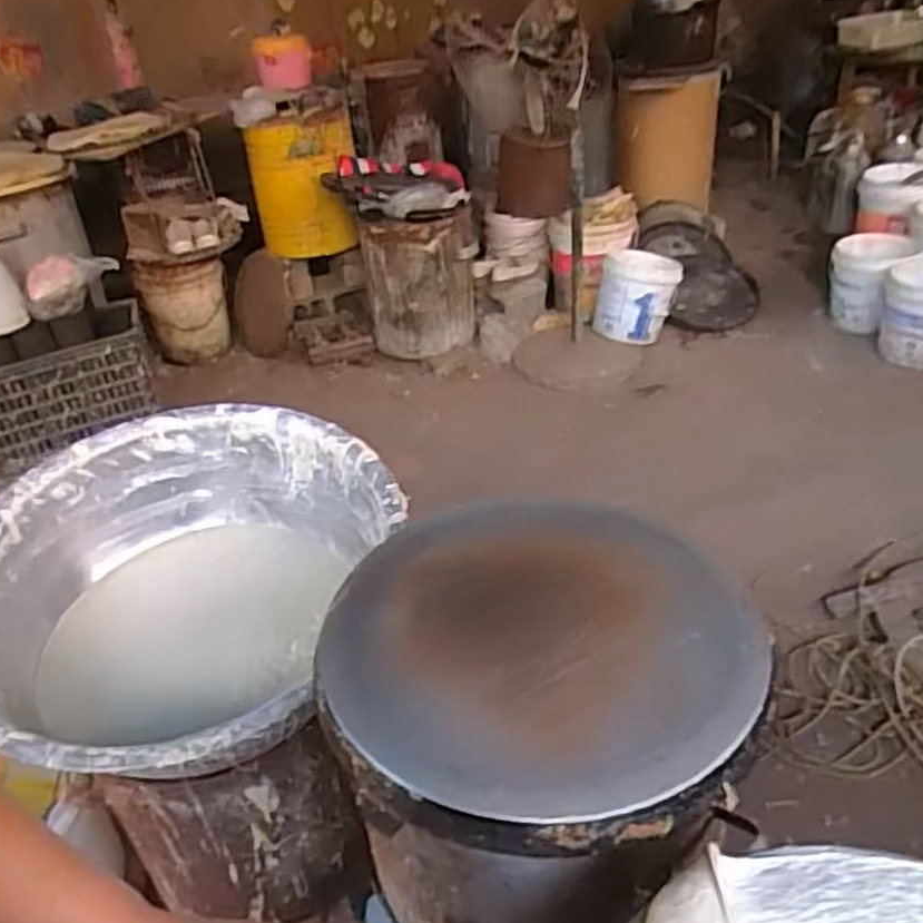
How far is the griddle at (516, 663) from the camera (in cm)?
68.5
